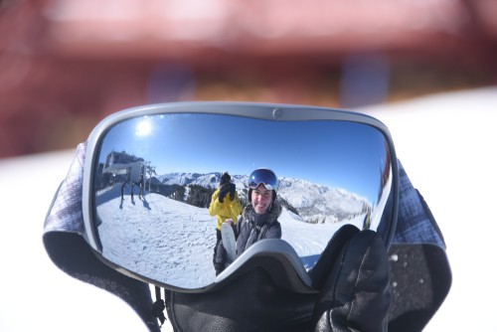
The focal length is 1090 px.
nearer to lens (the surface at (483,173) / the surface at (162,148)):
The surface at (162,148).
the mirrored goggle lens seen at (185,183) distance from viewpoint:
0.598 m.
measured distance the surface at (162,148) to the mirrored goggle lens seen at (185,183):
0.023 m.
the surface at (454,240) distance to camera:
0.715 m.
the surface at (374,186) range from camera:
0.629 m.
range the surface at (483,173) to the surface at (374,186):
0.139 m.
